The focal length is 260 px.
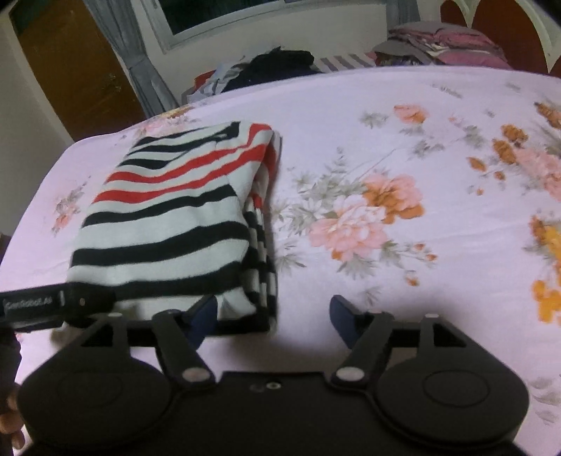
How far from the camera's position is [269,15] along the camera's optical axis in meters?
1.247

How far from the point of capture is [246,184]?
0.215 metres

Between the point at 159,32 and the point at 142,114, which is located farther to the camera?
the point at 142,114

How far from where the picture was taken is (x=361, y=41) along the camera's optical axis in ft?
4.436

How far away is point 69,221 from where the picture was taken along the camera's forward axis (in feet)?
1.111

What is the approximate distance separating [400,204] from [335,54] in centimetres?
172.9

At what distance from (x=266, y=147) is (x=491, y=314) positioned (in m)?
0.258

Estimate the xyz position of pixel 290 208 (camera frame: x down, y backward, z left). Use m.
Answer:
(-0.029, -0.246, -0.014)

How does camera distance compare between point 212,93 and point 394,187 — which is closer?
point 394,187

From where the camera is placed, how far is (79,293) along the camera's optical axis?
0.172m

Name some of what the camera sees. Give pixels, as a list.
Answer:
- strap (32,303)

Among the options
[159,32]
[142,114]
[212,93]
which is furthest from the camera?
[142,114]

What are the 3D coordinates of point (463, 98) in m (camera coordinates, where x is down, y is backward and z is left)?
(-0.232, -0.299, -0.310)

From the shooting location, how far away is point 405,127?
28.4 centimetres

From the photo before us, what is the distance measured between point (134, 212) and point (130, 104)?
76.79 inches

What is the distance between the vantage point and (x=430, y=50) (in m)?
0.705

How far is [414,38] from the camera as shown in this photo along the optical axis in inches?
30.98

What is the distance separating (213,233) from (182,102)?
182.2 centimetres
